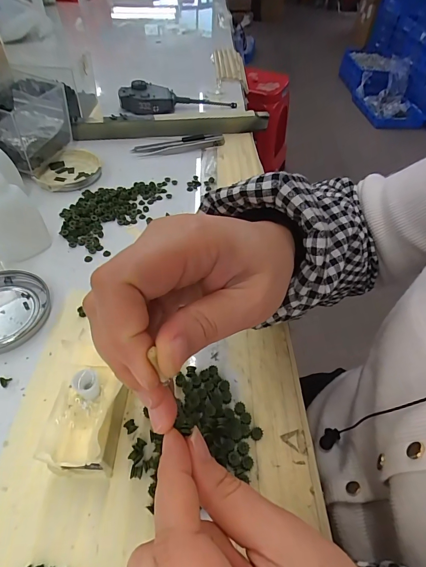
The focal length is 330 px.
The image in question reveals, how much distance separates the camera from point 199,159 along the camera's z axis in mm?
444

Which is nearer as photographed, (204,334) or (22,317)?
(204,334)

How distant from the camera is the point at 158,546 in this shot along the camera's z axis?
110 millimetres

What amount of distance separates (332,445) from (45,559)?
0.233 m

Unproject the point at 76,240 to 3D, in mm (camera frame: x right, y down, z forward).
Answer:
(-138, -43, 331)

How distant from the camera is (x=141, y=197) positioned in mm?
382

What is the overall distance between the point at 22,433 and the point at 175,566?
156 millimetres

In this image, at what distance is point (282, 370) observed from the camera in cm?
24.9

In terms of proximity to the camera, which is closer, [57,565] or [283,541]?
[283,541]

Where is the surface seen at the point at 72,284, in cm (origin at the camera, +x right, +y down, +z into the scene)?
(-12.6, 0.1, 29.5)

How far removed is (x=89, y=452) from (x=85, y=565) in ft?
0.189

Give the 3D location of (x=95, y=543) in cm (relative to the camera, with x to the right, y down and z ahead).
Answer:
(-6.4, 14.3, 18.1)

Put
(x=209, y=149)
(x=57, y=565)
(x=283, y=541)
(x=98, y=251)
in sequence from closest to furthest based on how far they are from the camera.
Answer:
1. (x=283, y=541)
2. (x=57, y=565)
3. (x=98, y=251)
4. (x=209, y=149)

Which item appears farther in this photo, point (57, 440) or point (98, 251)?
point (98, 251)

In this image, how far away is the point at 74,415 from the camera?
0.193 m

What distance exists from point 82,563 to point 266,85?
69.86 inches

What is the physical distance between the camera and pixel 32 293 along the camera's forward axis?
0.286 meters

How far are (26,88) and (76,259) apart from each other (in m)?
0.248

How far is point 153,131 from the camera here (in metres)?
0.471

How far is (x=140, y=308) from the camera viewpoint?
119 mm

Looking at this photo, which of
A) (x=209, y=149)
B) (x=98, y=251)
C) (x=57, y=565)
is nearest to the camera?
(x=57, y=565)

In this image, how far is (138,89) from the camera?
51.6 cm

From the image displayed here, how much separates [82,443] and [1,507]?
0.063 metres
